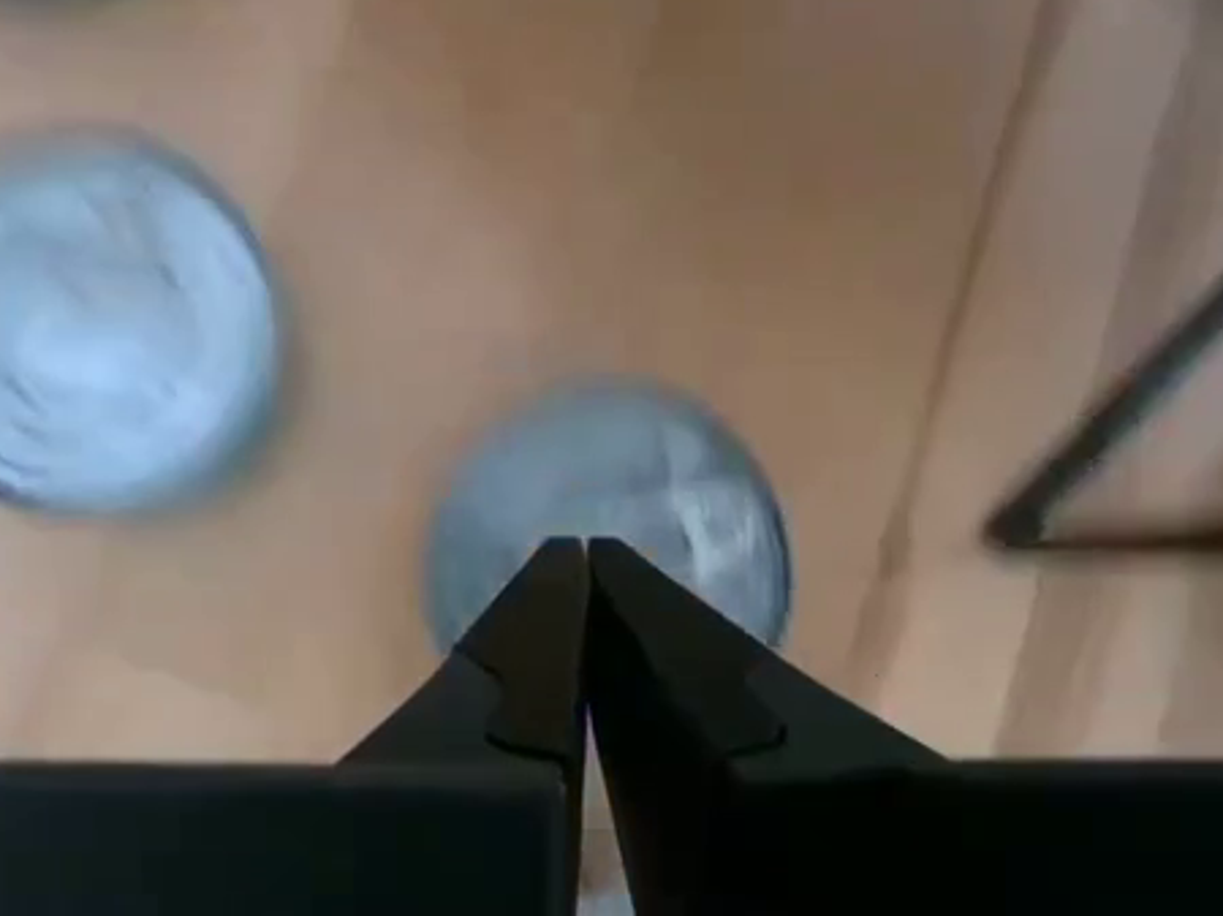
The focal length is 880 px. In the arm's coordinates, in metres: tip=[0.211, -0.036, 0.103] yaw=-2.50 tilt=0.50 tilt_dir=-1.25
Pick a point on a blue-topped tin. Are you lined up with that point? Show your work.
Blue-topped tin: pixel (607, 515)
Spot straight below the gripper: (455, 567)
Gap right in the image ≈ 0.040 m
Gap up in the image ≈ 0.013 m
Image right, in the arm's axes = (cos(yaw), sin(yaw)) = (cos(-2.50), sin(-2.50)) = (-0.801, -0.598)
Image up, in the arm's axes = (-sin(yaw), cos(yaw)) = (0.598, -0.801)
Move = gap right × image right + gap up × image up = 0.040 × (-0.801, -0.598) + 0.013 × (0.598, -0.801) = (-0.024, -0.034) m
New position = tip + move = (0.211, -0.036) + (-0.024, -0.034) = (0.187, -0.070) m
Distance to move = √((-0.024)² + (-0.034)²) = 0.042 m
Lined up (within 0.02 m)? 0.042 ≥ 0.02, so no
